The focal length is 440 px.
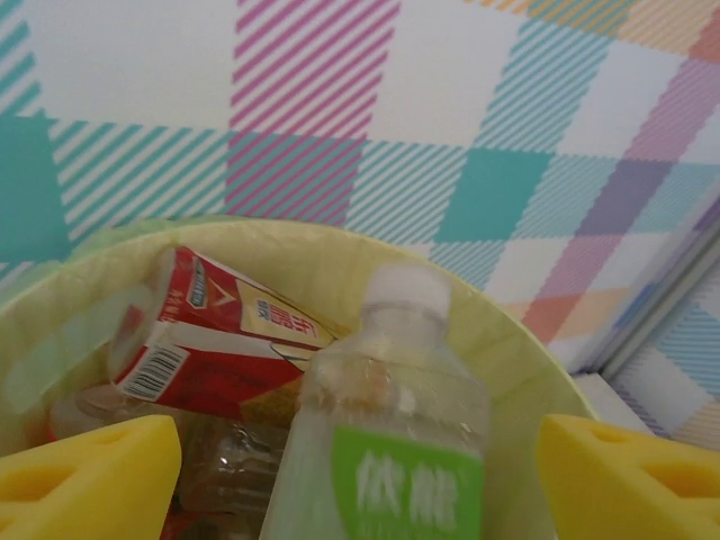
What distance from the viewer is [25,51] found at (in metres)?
0.19

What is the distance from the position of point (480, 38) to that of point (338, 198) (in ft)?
0.44

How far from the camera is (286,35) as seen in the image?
0.23 metres

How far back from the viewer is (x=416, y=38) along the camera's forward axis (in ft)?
0.84

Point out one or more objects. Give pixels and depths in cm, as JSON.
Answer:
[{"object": "bin", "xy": [338, 257], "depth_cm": 27.6}, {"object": "green-labelled bottle", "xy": [388, 439], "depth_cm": 13.1}]

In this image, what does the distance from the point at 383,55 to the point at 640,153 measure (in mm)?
291

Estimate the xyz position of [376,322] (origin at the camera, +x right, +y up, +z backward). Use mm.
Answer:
(8, -18, -159)

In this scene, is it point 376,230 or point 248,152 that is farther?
point 376,230

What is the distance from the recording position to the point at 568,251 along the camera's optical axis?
0.47 metres

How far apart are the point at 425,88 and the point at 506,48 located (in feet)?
0.20

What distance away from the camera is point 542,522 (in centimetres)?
21.6

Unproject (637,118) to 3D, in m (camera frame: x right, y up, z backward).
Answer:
(0.242, 0.131, -0.373)

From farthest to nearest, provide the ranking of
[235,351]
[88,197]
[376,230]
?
[376,230] > [88,197] > [235,351]

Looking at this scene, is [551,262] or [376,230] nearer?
[376,230]

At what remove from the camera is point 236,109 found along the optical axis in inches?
9.65

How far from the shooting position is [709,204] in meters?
0.52

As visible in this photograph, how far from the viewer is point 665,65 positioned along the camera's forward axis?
1.134 ft

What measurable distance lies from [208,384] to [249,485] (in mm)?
73
